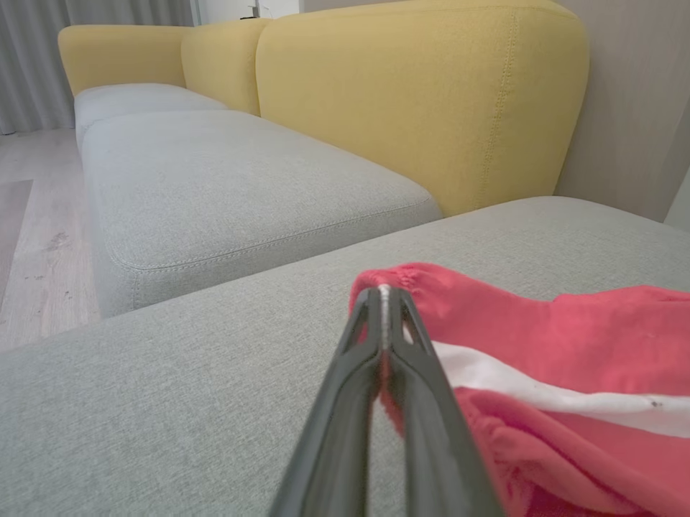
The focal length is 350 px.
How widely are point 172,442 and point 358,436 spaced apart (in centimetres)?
17.0

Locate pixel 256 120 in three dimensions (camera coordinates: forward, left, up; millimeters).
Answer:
(1193, 283, 448)

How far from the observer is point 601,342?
7.01 inches

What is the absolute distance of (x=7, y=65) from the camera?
8.539 feet

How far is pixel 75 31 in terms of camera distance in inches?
83.86

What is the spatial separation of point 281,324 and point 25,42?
3.551m

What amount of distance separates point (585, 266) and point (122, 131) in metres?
1.138

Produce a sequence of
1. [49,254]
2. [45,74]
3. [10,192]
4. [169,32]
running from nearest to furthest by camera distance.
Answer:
[49,254]
[10,192]
[169,32]
[45,74]

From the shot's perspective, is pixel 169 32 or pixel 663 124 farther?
pixel 169 32

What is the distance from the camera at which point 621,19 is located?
627 mm

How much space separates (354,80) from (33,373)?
2.852ft

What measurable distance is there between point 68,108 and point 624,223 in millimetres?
3654

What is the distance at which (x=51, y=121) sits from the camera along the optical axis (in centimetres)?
285.4

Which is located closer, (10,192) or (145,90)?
(10,192)

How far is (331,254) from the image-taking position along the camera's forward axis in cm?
40.3

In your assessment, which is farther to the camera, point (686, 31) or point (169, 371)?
point (686, 31)

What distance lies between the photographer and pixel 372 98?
33.32 inches

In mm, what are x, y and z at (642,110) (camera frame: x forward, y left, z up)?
(638, -595, 301)

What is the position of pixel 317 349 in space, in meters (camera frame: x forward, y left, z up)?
(0.246, 0.019, -0.063)

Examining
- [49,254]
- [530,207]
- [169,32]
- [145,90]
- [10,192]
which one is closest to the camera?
[530,207]

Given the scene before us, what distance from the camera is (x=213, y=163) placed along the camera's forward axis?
70.2cm

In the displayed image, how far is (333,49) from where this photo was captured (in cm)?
94.7

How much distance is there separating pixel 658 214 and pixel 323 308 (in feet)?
3.010
